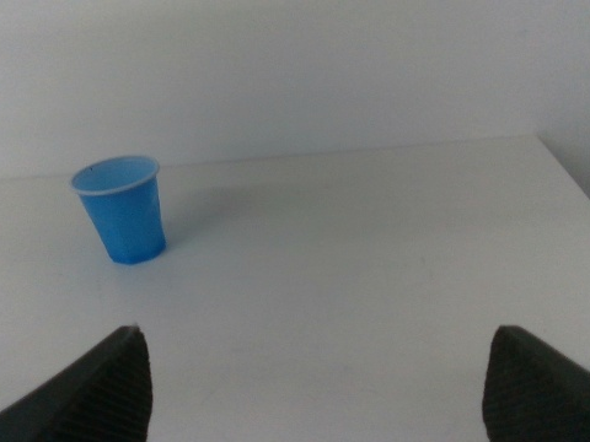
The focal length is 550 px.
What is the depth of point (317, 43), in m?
0.582
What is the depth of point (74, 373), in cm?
9.4
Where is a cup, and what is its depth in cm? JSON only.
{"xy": [123, 211], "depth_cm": 44.2}
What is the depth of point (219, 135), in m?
0.637
